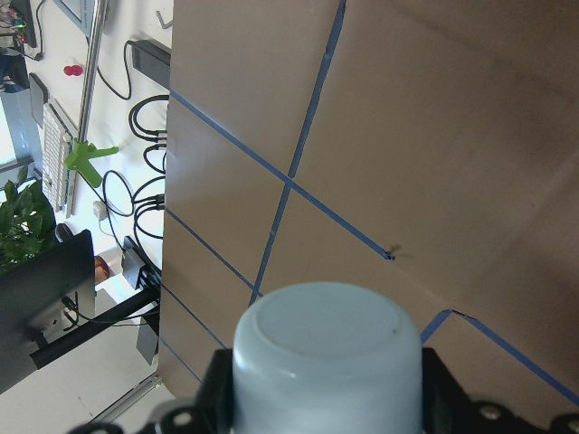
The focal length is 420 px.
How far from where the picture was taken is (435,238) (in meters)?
0.432

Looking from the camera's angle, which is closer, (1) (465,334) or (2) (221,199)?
(1) (465,334)

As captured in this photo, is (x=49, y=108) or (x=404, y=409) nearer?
(x=404, y=409)

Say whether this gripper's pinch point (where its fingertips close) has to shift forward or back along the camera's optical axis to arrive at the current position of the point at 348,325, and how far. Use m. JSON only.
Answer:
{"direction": "back", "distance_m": 0.036}

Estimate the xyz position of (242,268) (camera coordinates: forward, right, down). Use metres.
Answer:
(0.695, -0.082, 0.084)

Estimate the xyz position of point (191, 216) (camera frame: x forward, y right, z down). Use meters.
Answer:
(0.729, -0.173, -0.001)

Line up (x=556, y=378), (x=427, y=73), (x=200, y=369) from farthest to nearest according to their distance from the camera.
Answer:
(x=200, y=369), (x=556, y=378), (x=427, y=73)

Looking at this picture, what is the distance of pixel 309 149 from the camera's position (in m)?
0.490

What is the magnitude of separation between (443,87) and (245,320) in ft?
1.020

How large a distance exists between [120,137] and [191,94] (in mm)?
420

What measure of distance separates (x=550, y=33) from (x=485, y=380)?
14.09 inches

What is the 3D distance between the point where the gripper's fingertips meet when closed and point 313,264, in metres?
0.413

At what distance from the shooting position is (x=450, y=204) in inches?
15.94

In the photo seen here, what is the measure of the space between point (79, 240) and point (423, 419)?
0.907 m

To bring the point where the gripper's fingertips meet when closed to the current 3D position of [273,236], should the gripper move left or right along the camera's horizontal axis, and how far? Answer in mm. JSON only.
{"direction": "left", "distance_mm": 37}

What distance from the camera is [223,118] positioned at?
1.851 feet

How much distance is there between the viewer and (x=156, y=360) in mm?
1223

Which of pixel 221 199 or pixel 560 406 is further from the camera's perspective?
pixel 221 199

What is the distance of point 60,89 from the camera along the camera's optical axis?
40.08 inches

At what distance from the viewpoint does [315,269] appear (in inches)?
22.70

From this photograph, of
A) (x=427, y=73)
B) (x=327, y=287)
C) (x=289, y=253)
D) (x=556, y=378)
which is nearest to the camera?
(x=327, y=287)

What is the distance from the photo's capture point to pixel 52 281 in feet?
2.975

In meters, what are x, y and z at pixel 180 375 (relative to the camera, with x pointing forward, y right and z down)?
(1.123, -0.296, 0.424)

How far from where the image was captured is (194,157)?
2.125 ft

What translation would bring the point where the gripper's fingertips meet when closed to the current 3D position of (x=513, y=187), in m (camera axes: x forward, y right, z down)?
(0.200, 0.179, -0.083)

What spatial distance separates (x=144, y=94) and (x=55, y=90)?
403mm

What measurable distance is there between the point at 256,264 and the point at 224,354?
1.697 feet
